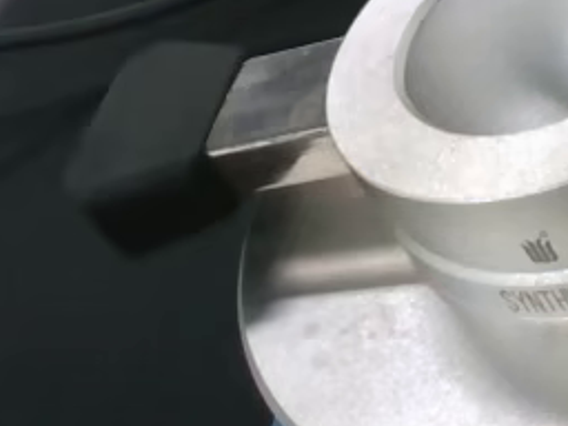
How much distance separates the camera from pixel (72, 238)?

approx. 18.3 inches

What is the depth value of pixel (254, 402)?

approx. 14.4 inches

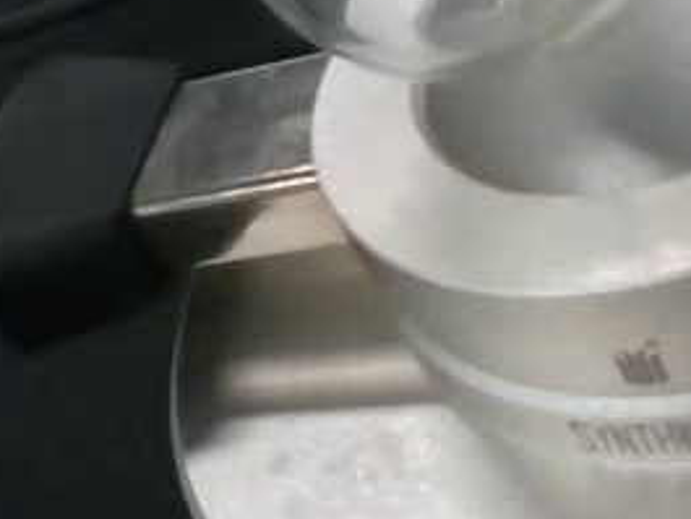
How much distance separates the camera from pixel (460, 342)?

approx. 6.8 inches

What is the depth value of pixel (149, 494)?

approx. 13.1 inches

